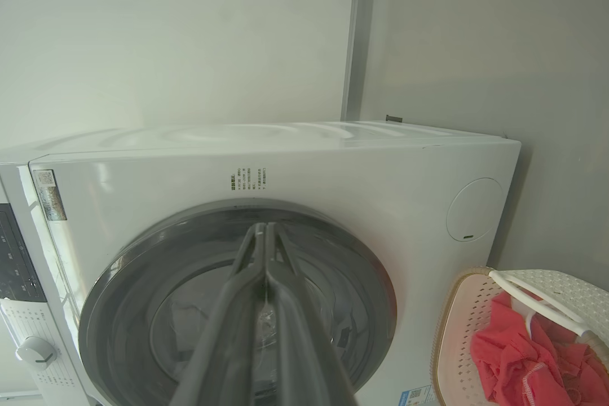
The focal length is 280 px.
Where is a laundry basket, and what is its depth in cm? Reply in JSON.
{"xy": [454, 371], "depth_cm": 48.2}
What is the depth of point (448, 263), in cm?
47.9
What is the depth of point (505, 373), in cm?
38.1
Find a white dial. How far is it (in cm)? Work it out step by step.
Position in the image: (35, 353)
Edge pixels: (23, 342), (49, 364)
Apparent span = sqrt((49 - 23)^2 + (364 - 342)^2) = 34 px
Real span ≈ 5.6 cm
Depth = focal length * real span / apparent span = 280 * 5.6 / 34 = 46.1 cm
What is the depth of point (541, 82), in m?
0.400
